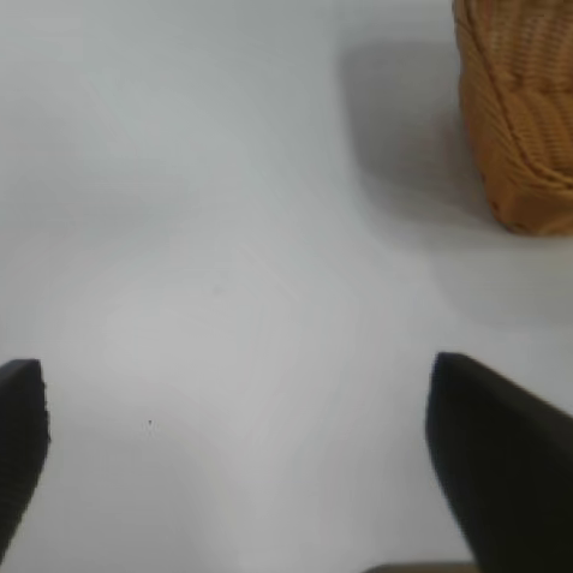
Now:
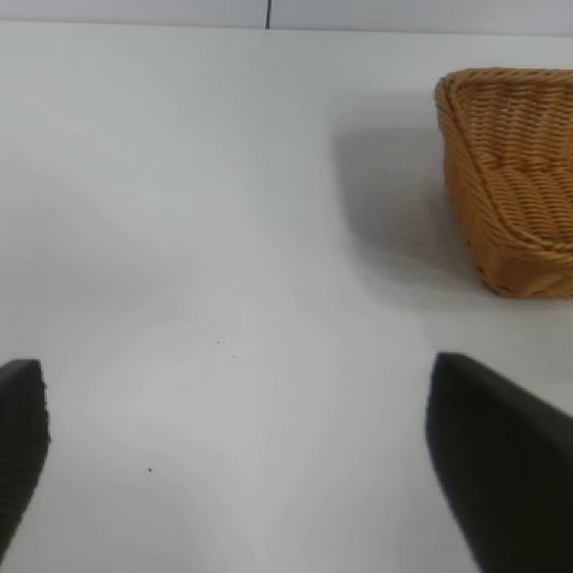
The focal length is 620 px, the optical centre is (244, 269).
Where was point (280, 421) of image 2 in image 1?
[280, 370]
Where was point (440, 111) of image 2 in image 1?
[458, 25]
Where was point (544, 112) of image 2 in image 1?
[571, 24]
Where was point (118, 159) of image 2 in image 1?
[102, 82]
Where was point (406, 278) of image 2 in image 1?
[414, 213]
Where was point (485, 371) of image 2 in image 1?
on the gripper
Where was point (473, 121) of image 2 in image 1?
[493, 37]
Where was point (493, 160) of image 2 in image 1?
[512, 80]
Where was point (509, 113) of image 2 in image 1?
[533, 25]
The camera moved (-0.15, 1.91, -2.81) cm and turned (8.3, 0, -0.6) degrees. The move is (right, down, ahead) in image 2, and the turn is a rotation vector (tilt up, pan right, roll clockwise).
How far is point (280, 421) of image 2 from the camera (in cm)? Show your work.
Match in image 1: (280, 370)
Lens distortion: small
Without the rotation = (280, 370) rotated by (-8.3, 0, 0.6) degrees = (280, 465)
Parallax in y = 465 - 421 = 44 px
Pixels from centre = 465 - 269 = 196 px
Depth = (focal length × move down - pixels from centre × move ahead) / parallax = (620 × 1.91 - 196 × (-2.81)) / 44 = (1184.2 - (-550.76)) / 44 = 1734.96 / 44 = 39.4 cm
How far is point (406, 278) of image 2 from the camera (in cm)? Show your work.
Match in image 1: (414, 213)
Lens distortion: small
Without the rotation = (414, 213) rotated by (-8.3, 0, 0.6) degrees = (414, 305)
Parallax in y = 305 - 278 = 27 px
Pixels from centre = 305 - 269 = 36 px
Depth = (focal length × move down - pixels from centre × move ahead) / parallax = (620 × 1.91 - 36 × (-2.81)) / 27 = (1184.2 - (-101.16)) / 27 = 1285.36 / 27 = 47.6 cm
